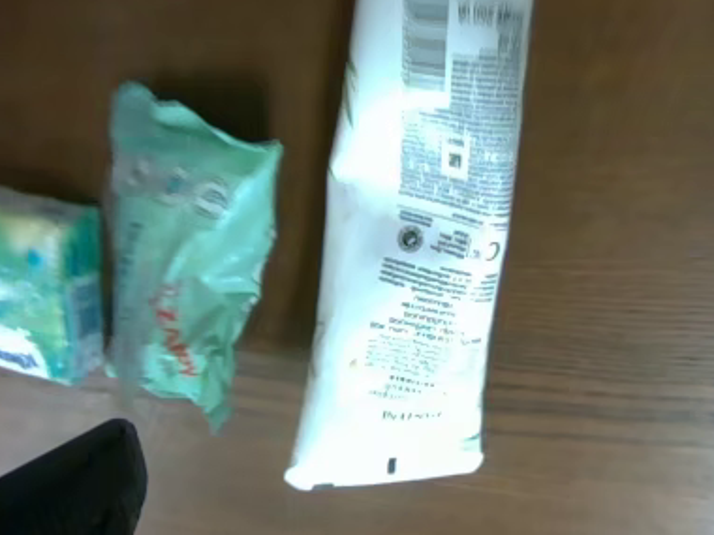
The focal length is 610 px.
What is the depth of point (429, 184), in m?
0.182
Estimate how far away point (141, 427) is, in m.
0.286
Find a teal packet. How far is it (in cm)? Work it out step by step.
Pixel: (192, 177)
Opposite edges: (177, 396), (197, 117)
Size in pixels = sqrt((197 - 177)**2 + (396 - 117)**2) = 280 px
Physical size ~ 10.1 cm
Depth = focal length * physical size / size in pixels = 610 * 10.1 / 280 = 22.0 cm
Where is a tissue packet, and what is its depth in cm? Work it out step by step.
Pixel: (25, 233)
Opposite edges: (24, 195), (29, 373)
Size in pixels = sqrt((29 - 24)**2 + (373 - 195)**2) = 178 px
Physical size ~ 7.5 cm
Depth = focal length * physical size / size in pixels = 610 * 7.5 / 178 = 25.7 cm
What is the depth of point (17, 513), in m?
0.069
